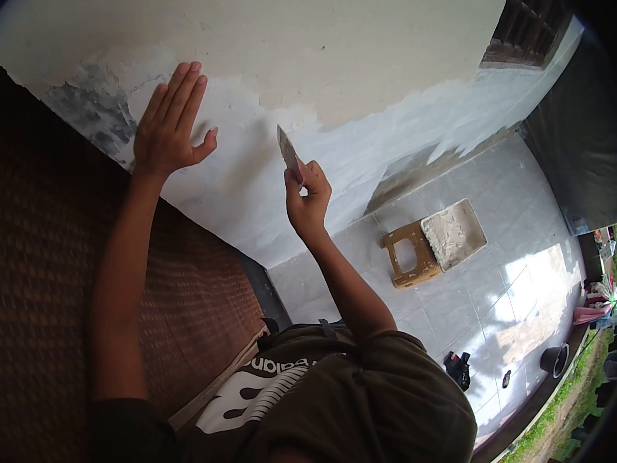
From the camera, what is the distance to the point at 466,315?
1404mm

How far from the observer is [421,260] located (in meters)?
1.118

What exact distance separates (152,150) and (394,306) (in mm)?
1529

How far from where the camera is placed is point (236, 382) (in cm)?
28.0

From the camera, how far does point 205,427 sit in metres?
0.183

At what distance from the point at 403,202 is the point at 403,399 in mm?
1656

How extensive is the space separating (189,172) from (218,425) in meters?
0.408

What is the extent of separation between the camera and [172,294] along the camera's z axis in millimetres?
572

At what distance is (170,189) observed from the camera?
1.320 feet

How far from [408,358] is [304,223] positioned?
253mm

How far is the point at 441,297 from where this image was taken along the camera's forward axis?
4.735 ft

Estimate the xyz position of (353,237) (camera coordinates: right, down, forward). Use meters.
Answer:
(0.306, 0.042, 1.590)

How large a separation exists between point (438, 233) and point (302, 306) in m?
0.896

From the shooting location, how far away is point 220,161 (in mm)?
409

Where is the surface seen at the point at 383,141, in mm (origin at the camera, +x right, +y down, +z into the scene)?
(238, -279, 675)

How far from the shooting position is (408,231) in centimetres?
121.6

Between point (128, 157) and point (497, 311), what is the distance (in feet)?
7.659

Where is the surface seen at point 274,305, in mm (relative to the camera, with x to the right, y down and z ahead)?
(-227, 503, 1545)
